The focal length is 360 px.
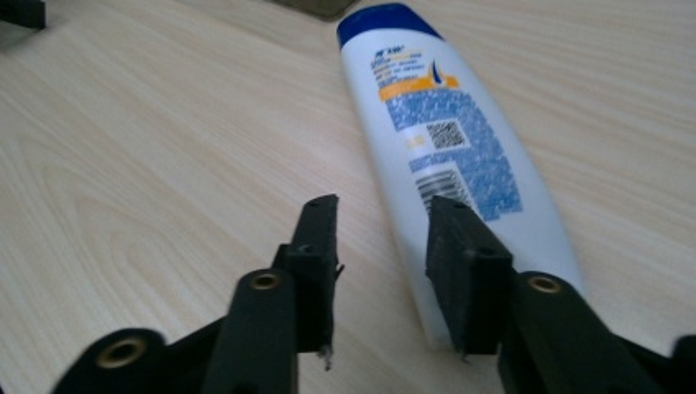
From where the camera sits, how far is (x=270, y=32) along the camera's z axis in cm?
25.0

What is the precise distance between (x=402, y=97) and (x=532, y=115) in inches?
2.99

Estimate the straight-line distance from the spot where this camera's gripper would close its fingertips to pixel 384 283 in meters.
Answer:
0.047

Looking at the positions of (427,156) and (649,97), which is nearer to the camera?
(427,156)

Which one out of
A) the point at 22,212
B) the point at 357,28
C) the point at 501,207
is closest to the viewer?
the point at 501,207

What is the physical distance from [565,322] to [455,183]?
74 millimetres

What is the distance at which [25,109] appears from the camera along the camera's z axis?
251 millimetres

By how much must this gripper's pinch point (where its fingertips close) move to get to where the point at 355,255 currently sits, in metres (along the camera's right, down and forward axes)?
(-0.005, 0.019, 0.044)

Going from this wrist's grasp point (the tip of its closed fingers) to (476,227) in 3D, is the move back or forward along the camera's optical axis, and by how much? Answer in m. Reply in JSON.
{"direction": "back", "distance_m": 0.032}

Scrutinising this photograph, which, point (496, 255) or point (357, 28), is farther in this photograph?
point (357, 28)

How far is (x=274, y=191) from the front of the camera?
0.181 meters

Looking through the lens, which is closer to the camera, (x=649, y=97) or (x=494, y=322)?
(x=494, y=322)

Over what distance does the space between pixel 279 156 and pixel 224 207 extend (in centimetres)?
3.9

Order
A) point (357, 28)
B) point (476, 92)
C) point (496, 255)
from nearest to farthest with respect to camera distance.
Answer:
1. point (496, 255)
2. point (476, 92)
3. point (357, 28)

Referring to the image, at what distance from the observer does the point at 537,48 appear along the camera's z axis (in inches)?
7.93

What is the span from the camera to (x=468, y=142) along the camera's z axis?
136 millimetres

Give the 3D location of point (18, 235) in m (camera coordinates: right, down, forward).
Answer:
(-0.179, 0.021, 0.193)

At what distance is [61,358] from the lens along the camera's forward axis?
6.06 inches

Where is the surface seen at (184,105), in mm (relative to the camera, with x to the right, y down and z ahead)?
(-103, -58, 225)

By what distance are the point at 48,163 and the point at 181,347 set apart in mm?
225

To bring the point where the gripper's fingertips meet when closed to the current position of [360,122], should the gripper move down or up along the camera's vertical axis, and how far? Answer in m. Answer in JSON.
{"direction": "up", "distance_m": 0.041}

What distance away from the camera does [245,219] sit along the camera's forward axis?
0.175 m

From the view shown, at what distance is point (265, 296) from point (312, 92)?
0.168 m

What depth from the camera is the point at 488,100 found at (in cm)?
15.3

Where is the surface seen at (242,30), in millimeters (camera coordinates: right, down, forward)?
(-76, -120, 256)

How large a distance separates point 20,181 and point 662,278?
329mm

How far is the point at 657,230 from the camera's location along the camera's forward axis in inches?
5.55
